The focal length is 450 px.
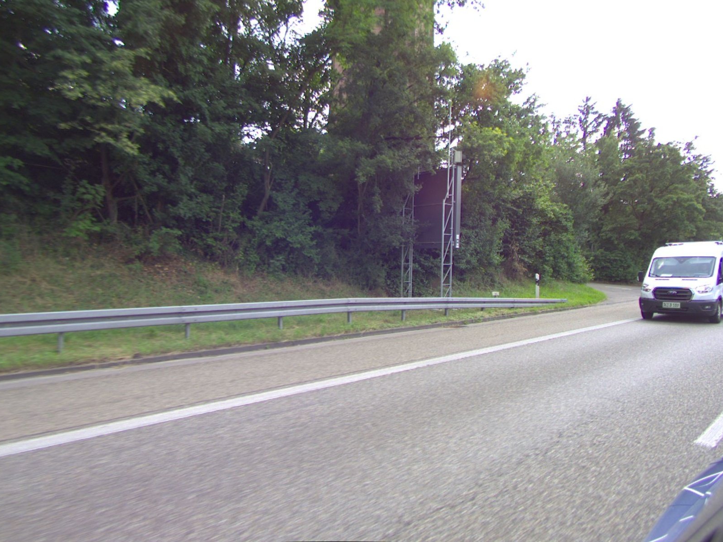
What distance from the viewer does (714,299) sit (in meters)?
13.6

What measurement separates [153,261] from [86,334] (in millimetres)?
4542

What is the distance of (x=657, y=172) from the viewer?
3690cm

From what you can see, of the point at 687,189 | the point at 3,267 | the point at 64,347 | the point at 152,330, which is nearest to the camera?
the point at 64,347

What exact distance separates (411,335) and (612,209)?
128ft

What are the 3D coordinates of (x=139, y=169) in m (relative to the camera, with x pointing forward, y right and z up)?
(11.37, -5.78, 2.56)

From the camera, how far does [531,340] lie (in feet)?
32.2

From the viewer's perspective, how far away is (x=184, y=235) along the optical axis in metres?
13.7

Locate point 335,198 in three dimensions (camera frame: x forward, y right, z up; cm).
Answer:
(1594, -93, 248)

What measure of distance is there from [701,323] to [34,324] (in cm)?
1607

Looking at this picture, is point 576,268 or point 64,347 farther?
point 576,268

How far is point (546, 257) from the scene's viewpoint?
81.4 feet

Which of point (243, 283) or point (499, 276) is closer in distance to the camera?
point (243, 283)

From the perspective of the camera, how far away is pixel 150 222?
1268 cm

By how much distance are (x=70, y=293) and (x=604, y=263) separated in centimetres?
3806

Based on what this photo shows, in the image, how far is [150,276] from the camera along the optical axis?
36.7 ft

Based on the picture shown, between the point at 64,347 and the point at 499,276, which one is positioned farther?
the point at 499,276

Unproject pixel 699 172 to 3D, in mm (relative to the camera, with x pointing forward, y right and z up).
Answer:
(44706, 32359, 9102)

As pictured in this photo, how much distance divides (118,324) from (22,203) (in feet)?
25.0

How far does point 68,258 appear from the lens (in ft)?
34.4

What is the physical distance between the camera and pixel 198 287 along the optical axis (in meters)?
11.6

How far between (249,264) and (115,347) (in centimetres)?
659

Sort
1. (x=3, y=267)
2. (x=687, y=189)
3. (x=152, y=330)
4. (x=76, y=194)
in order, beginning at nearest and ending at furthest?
(x=152, y=330) < (x=3, y=267) < (x=76, y=194) < (x=687, y=189)
